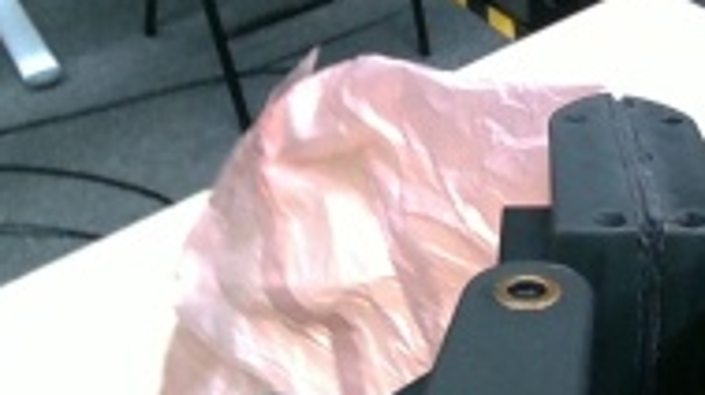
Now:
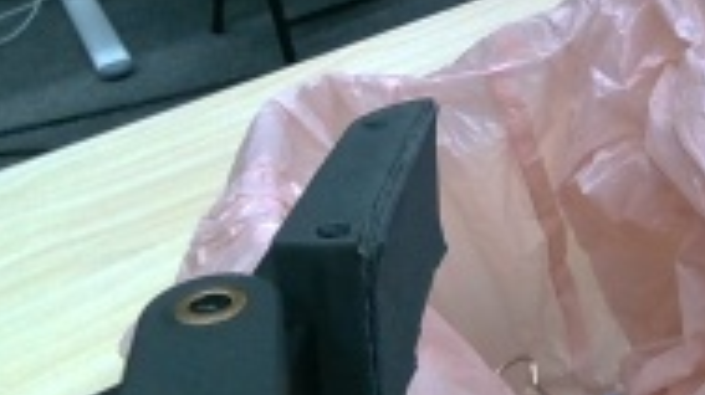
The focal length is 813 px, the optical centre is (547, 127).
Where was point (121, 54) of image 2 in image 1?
[49, 60]
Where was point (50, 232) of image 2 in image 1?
[30, 378]
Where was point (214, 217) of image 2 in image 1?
out of view
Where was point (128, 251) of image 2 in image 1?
out of view
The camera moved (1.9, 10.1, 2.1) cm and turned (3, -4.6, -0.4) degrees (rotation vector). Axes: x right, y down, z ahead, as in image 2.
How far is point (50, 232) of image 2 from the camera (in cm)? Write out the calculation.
Same point in image 1: (30, 378)
Lens distortion: small
With the camera's turn undone = (30, 378) rotated by (-3, 4.6, 0.4) degrees = (108, 409)
Parallax in y = 409 - 232 = 177 px
Pixels from centre = 409 - 127 = 282 px
Depth = (focal length · move down - pixels from centre · move ahead) / parallax = (813 · 10.1 - 282 · 2.1) / 177 = (8211.3 - 592.2) / 177 = 7619.1 / 177 = 43.0 cm
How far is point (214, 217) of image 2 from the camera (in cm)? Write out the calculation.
Same point in image 1: out of view, so can't triangulate
Depth by eye ≈ 24.6 cm
